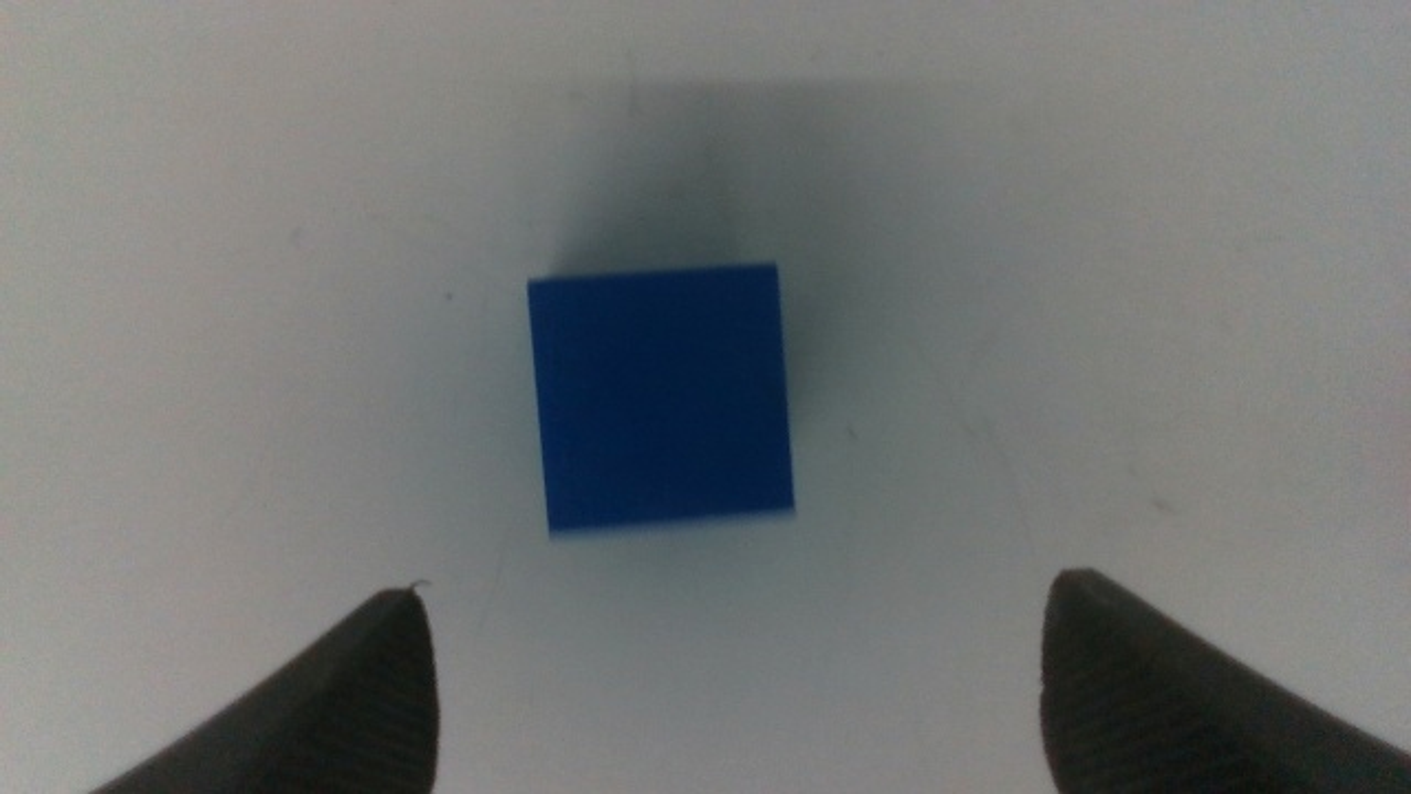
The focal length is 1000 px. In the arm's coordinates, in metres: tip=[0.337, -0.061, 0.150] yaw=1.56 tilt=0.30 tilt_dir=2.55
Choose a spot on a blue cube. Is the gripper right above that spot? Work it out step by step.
Blue cube: pixel (658, 342)
Going straight down, the gripper lands at: (661, 515)
Gap right in the image ~ 0.002 m
Gap up in the image ~ 0.034 m
Image right, in the arm's axes = (cos(yaw), sin(yaw)) = (cos(1.56), sin(1.56)) = (0.011, 1.000)
Image up, in the arm's axes = (-sin(yaw), cos(yaw)) = (-1.000, 0.011)
Move = gap right * image right + gap up * image up = 0.002 * (0.011, 1.000) + 0.034 * (-1.000, 0.011) = (-0.034, 0.002) m
Target = tip + move = (0.337, -0.061) + (-0.034, 0.002) = (0.303, -0.059) m
Length of the move = sqrt((-0.034)**2 + 0.002**2) = 0.034 m
Lined up (within 0.02 m)? 0.034 >= 0.02, so no
